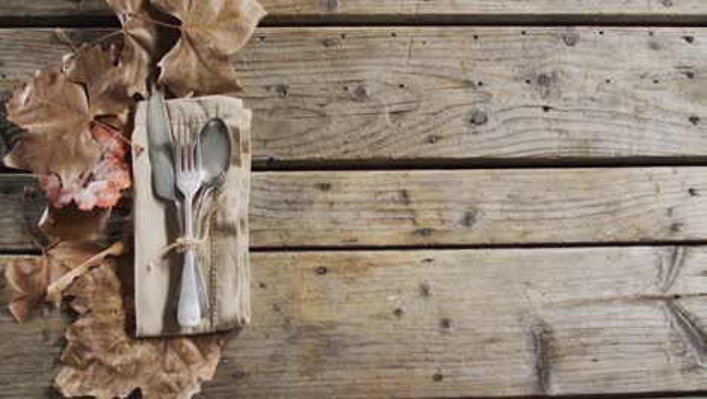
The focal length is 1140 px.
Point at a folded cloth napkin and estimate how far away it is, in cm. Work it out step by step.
Position in the image: (218, 227)
Endpoints: (185, 333), (206, 97)
Span in the image = sqrt((206 - 185)^2 + (333 - 97)^2) = 237 px
Real span: about 23.4 cm
Distance from the camera = focal length * real span / span in the image = 1140 * 23.4 / 237 = 112.6 cm
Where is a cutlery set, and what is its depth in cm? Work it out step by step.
Position in the image: (186, 185)
Endpoints: (153, 85), (195, 324)
Span in the image = sqrt((195 - 153)^2 + (324 - 85)^2) = 243 px
Real span: about 23.9 cm
Distance from the camera = focal length * real span / span in the image = 1140 * 23.9 / 243 = 112.1 cm
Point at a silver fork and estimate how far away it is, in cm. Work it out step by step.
Position in the image: (188, 191)
Endpoints: (186, 123), (189, 325)
Span in the image = sqrt((189 - 186)^2 + (325 - 123)^2) = 202 px
Real span: about 19.8 cm
Distance from the camera = focal length * real span / span in the image = 1140 * 19.8 / 202 = 111.7 cm
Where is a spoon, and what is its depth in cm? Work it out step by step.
Position in the image: (210, 182)
Endpoints: (201, 316), (218, 118)
Span in the image = sqrt((218 - 201)^2 + (316 - 118)^2) = 199 px
Real span: about 19.7 cm
Distance from the camera = focal length * real span / span in the image = 1140 * 19.7 / 199 = 112.9 cm
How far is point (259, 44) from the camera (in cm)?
118.6
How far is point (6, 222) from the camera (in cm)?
115.7
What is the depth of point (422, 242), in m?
1.174
